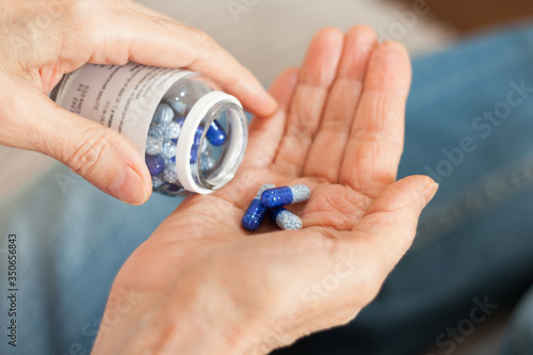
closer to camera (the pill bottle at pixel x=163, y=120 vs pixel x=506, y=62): The pill bottle at pixel x=163, y=120.
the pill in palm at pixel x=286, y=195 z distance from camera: 273 mm.
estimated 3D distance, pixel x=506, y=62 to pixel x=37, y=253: 231 mm.
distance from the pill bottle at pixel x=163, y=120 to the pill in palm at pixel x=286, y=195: 53 mm.
